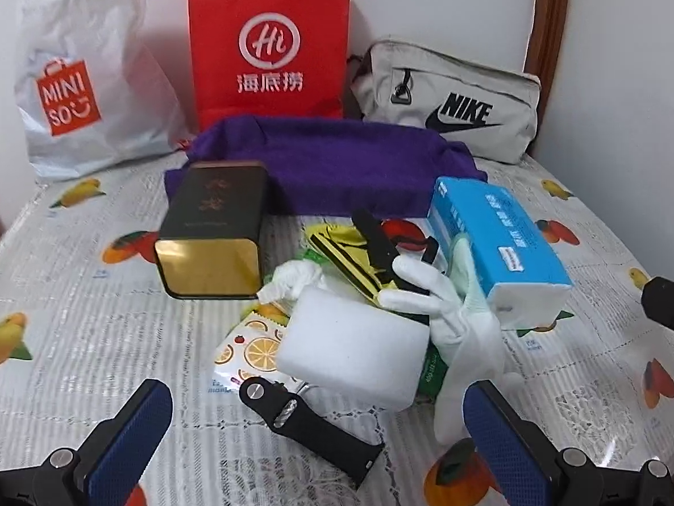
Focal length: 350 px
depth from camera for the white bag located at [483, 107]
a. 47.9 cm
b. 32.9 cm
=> a. 47.9 cm
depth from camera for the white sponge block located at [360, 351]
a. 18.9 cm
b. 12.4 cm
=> a. 18.9 cm
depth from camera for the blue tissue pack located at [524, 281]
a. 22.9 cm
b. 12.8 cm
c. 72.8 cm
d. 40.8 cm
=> a. 22.9 cm
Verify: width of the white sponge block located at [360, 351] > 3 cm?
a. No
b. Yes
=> b. Yes
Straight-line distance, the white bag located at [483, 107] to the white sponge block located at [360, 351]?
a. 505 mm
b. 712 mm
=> a. 505 mm
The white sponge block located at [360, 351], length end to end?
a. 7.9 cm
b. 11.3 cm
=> a. 7.9 cm
